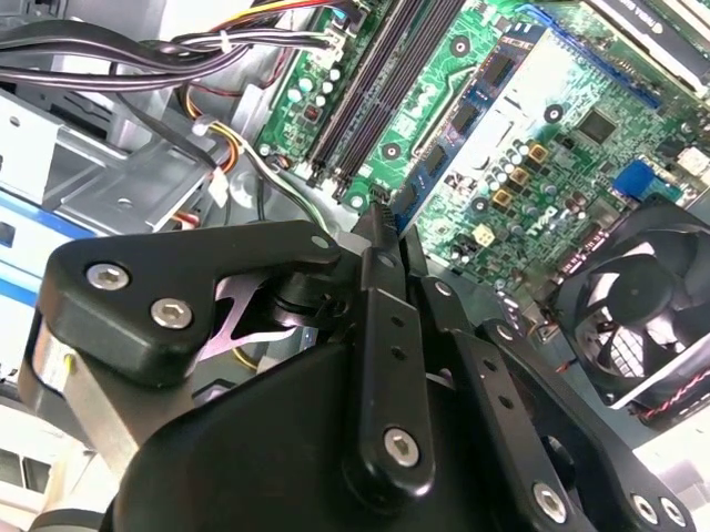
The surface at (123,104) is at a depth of 23 cm.
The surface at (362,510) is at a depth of 6 cm.
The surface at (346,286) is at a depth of 12 cm.
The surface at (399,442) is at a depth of 7 cm.
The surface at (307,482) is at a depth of 6 cm.
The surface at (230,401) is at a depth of 7 cm.
